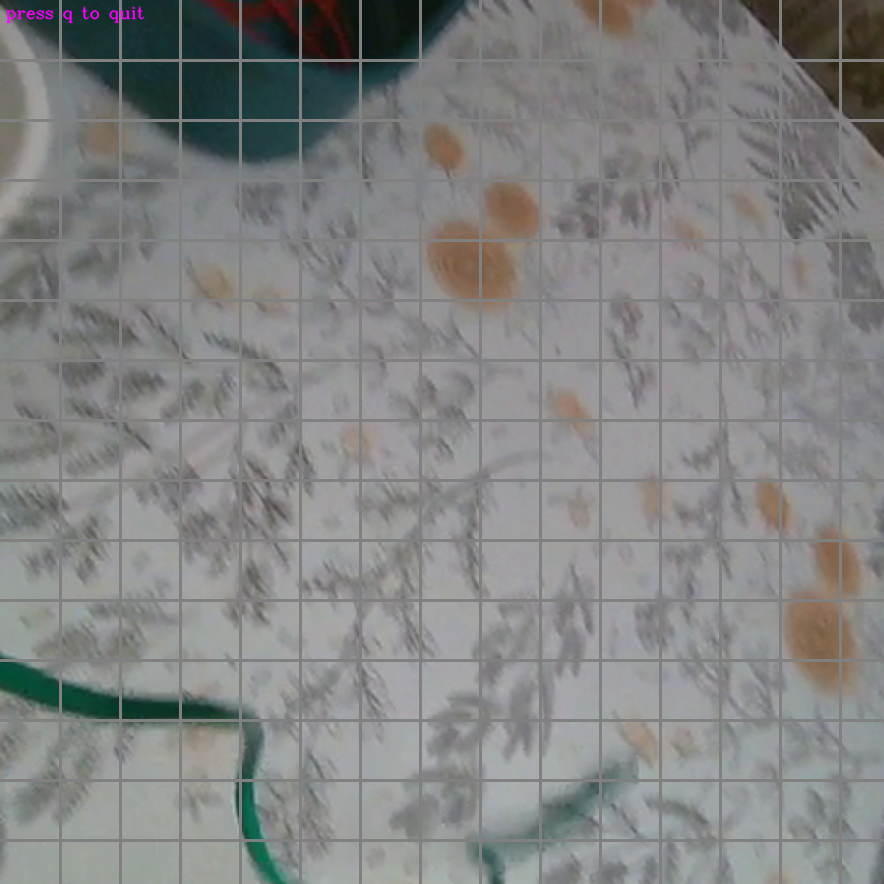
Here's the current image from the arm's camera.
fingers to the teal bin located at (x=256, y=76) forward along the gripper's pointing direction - 8.2 inches
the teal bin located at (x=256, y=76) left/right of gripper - left
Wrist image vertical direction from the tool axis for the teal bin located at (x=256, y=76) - up
